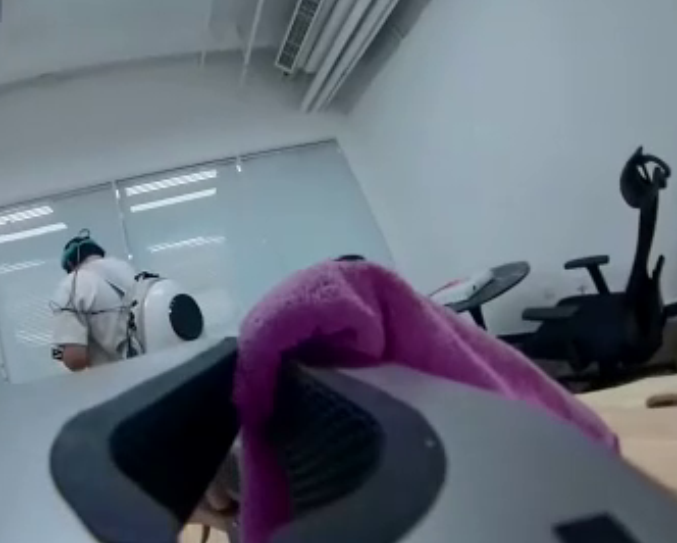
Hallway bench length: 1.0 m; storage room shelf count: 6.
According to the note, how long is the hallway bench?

1.0 m

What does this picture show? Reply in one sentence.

A gripper with dark jaws holds a fuzzy pink-purple cloth in a white-walled room, with a black office chair on the right and a person wearing a white backpack-like device on the left.

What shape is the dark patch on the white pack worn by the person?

Round or oval

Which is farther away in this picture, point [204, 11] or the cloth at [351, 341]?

point [204, 11]

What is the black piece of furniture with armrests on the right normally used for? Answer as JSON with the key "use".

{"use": "sitting"}

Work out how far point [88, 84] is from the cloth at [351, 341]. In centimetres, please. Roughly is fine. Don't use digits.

three hundred eighteen centimetres

